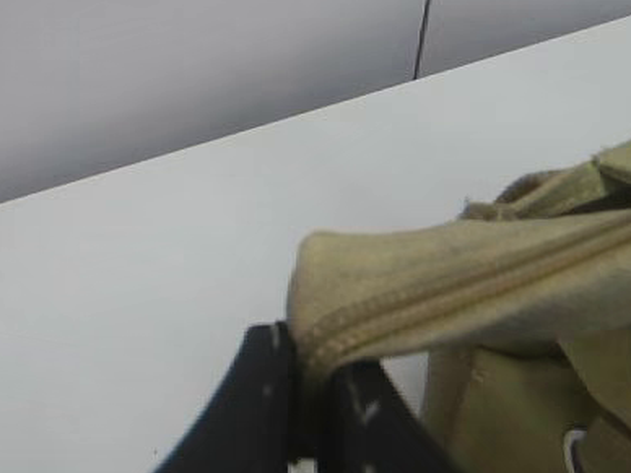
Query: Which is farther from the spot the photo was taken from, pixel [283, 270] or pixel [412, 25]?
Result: pixel [412, 25]
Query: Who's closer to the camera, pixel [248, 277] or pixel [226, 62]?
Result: pixel [248, 277]
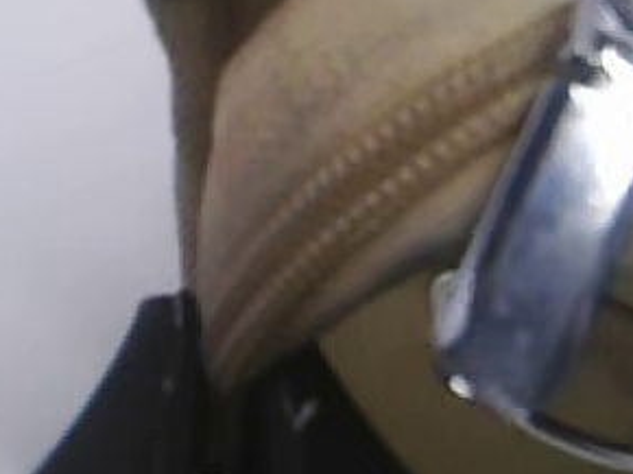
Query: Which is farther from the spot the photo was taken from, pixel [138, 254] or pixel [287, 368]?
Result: pixel [138, 254]
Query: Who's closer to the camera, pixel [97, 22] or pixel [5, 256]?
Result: pixel [5, 256]
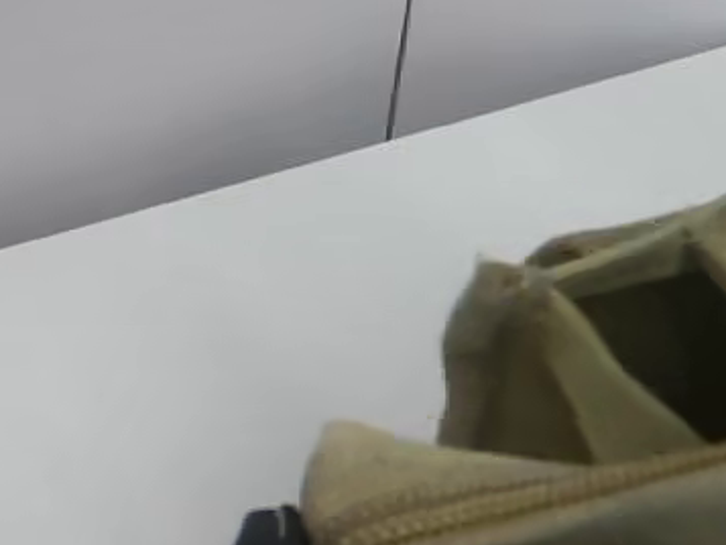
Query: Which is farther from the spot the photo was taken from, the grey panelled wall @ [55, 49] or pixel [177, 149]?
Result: pixel [177, 149]
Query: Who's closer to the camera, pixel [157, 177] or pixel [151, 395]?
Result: pixel [151, 395]
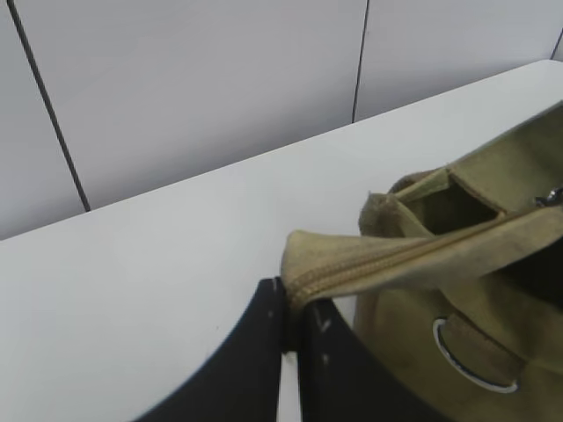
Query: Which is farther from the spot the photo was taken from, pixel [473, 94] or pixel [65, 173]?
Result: pixel [473, 94]
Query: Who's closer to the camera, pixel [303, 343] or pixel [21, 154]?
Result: pixel [303, 343]
